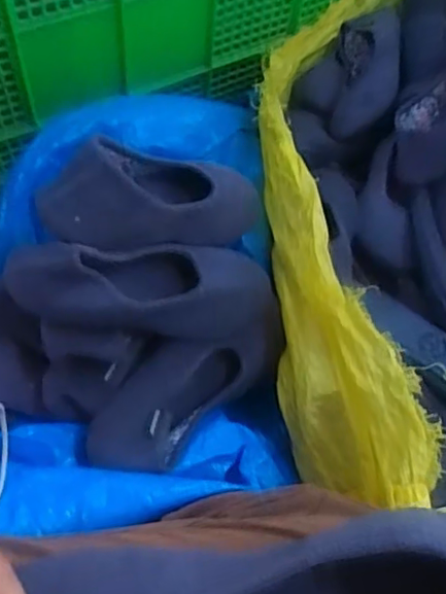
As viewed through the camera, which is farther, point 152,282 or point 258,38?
point 258,38

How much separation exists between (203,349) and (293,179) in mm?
218

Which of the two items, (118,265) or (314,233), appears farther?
(314,233)

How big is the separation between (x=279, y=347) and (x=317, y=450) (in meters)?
0.145

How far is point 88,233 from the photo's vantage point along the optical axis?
0.525 metres

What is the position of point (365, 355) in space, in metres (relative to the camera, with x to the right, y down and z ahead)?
(0.123, 0.051, 0.531)

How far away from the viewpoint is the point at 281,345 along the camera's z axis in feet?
2.169

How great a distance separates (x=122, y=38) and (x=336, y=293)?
0.517 m

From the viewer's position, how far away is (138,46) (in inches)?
34.94

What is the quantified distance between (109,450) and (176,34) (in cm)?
62.2

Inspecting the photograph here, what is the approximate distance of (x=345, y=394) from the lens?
0.533 m

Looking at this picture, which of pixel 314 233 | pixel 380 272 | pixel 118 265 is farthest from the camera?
pixel 380 272

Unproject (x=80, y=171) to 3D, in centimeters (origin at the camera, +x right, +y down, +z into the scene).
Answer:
(-11.3, -9.9, 49.9)

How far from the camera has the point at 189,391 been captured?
0.587 meters

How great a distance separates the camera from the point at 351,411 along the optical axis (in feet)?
1.739

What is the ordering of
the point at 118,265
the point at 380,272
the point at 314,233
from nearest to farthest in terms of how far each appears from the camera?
the point at 118,265 → the point at 314,233 → the point at 380,272

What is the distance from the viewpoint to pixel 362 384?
52.0cm

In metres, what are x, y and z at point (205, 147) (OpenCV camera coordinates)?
(-0.022, -0.190, 0.800)

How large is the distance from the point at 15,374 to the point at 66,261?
0.159 metres

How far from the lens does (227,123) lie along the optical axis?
32.40 inches

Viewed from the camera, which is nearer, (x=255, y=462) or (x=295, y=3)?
(x=255, y=462)

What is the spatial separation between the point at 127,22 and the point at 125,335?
474 millimetres

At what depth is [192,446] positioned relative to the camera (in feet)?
1.869
